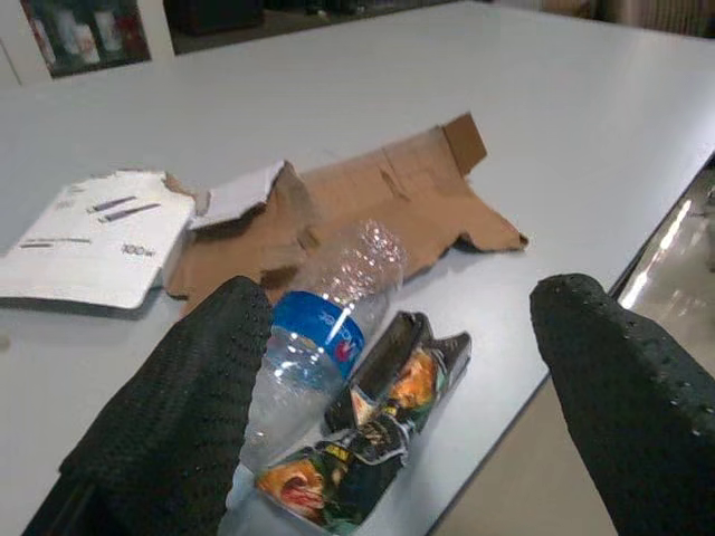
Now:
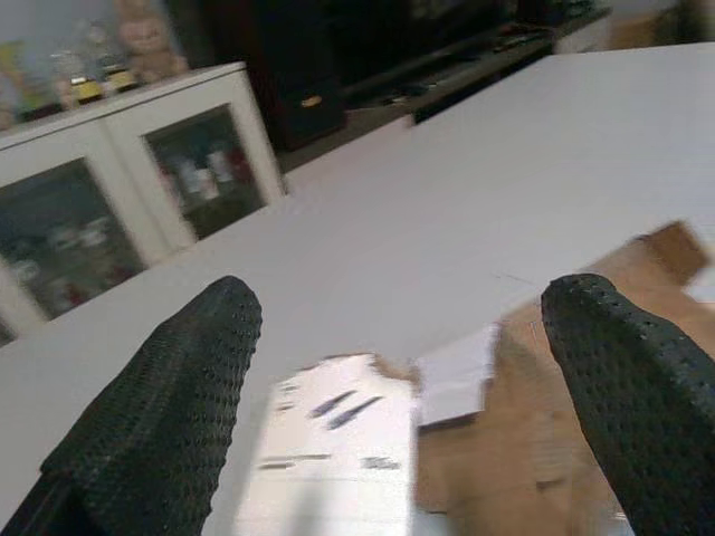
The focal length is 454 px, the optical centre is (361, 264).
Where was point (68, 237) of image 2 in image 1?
out of view
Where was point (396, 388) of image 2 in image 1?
[175, 200]
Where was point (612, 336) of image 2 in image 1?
on the gripper
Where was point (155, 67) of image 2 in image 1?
out of view
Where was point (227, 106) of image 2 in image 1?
out of view
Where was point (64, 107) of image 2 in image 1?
out of view
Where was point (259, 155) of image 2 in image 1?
[154, 28]
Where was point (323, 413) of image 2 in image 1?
[99, 210]
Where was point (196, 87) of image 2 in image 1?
out of view
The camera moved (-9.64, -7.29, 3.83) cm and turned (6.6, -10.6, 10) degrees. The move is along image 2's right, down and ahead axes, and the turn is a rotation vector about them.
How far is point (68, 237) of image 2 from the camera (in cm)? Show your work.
Match in image 1: out of view, so can't triangulate
Depth by eye ≈ 94.0 cm
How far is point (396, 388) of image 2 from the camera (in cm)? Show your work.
Match in image 1: (175, 200)
Lens distortion: small
With the camera's turn undone = (175, 200) rotated by (-6.6, 10.6, -10) degrees = (264, 279)
Disparity in x = 264 − 396 = -132 px
Pixels from centre = 264 − 361 = -97 px
Depth = (focal length × move right − pixels from centre × move ahead) / disparity = (454 × (-9.64) − (-97) × 3.83) / (-132) = (-4376.56 − (-371.51)) / (-132) = -4005.05 / (-132) = 30.3 cm
